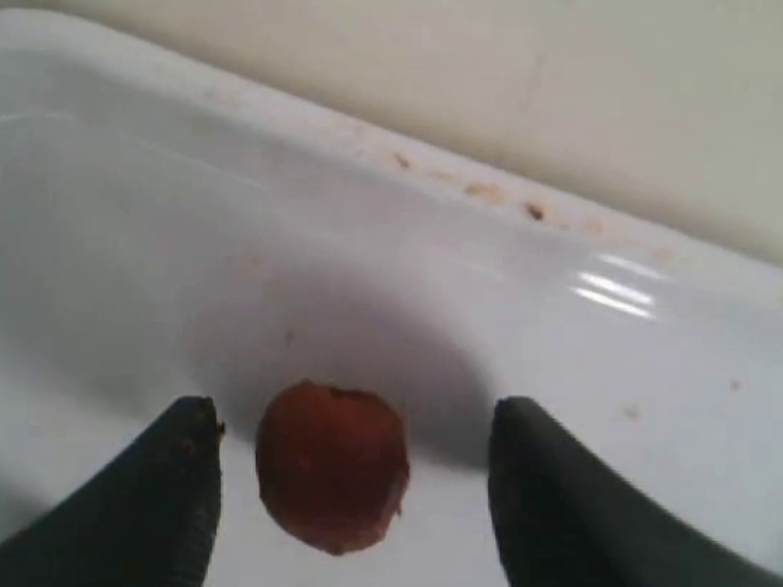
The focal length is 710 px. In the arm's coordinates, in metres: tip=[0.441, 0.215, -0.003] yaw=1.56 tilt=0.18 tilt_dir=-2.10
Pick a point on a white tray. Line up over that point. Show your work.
White tray: at (130, 227)
Where the gripper would land: (361, 453)
Offset right in the image ≈ -0.045 m
Offset up in the image ≈ 0.034 m
Image right, in the arm's axes = (cos(yaw), sin(yaw)) = (cos(1.56), sin(1.56)) = (0.011, 1.000)
Image up, in the arm's axes = (-sin(yaw), cos(yaw)) = (-1.000, 0.011)
Move = offset right · image right + offset up · image up = -0.045 · (0.011, 1.000) + 0.034 · (-1.000, 0.011) = (-0.034, -0.045) m
Target = tip + move = (0.441, 0.215) + (-0.034, -0.045) = (0.407, 0.170) m
Distance to move = √((-0.034)² + (-0.045)²) = 0.056 m
Lined up already (within 0.02 m)? 0.056 ≥ 0.02, so no
